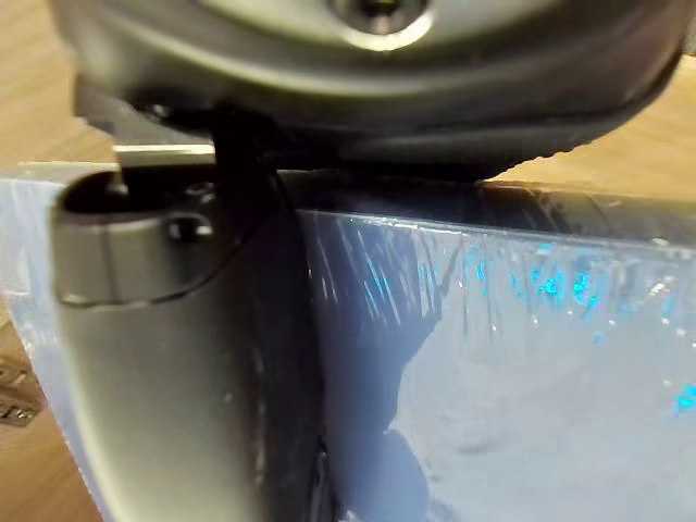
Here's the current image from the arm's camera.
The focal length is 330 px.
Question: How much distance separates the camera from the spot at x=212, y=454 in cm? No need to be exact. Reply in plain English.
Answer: Along the camera's viewing axis, the spot at x=212, y=454 is 6 centimeters out.

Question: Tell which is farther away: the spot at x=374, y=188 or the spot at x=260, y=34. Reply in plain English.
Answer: Between the spot at x=374, y=188 and the spot at x=260, y=34, the greater distance from the camera belongs to the spot at x=374, y=188.

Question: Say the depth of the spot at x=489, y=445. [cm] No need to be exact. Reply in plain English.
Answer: Seen from the camera, the spot at x=489, y=445 lies at a depth of 9 centimeters.

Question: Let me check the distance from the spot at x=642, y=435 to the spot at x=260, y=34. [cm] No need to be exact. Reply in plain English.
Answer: Between the spot at x=642, y=435 and the spot at x=260, y=34, the distance is 11 centimeters.

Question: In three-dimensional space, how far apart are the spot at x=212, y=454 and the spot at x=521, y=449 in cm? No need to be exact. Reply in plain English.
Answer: The 3D distance between the spot at x=212, y=454 and the spot at x=521, y=449 comes to 7 centimeters.

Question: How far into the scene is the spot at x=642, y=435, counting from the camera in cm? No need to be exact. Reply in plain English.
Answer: The depth of the spot at x=642, y=435 is 8 centimeters.

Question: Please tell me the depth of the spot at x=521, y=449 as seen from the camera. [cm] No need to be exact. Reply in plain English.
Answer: Looking through the camera, the spot at x=521, y=449 is about 8 centimeters away.

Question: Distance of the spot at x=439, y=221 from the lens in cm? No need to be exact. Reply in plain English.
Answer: The distance from the camera to the spot at x=439, y=221 is 7 centimeters.

